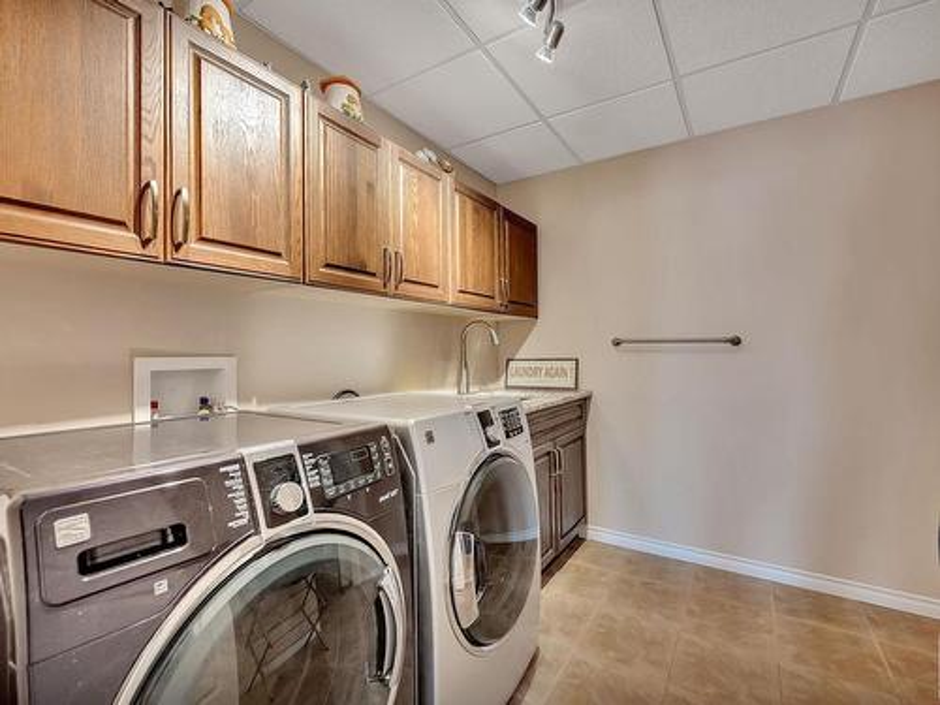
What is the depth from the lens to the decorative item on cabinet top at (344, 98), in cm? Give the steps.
Edges: (319, 83), (362, 105)
True size across the line of sight ≈ 17.7 cm
Apparent size = √((362 - 319)² + (105 - 83)²) = 48 px
Focal length ≈ 450 px
Distance = focal length × true size / apparent size = 450 × 17.7 / 48 = 165.9 cm
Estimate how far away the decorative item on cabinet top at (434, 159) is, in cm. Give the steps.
Edges: (416, 150), (454, 170)
True size across the line of sight ≈ 19.9 cm
Apparent size = √((454 - 416)² + (170 - 150)²) = 43 px
Distance = focal length × true size / apparent size = 450 × 19.9 / 43 = 208.3 cm
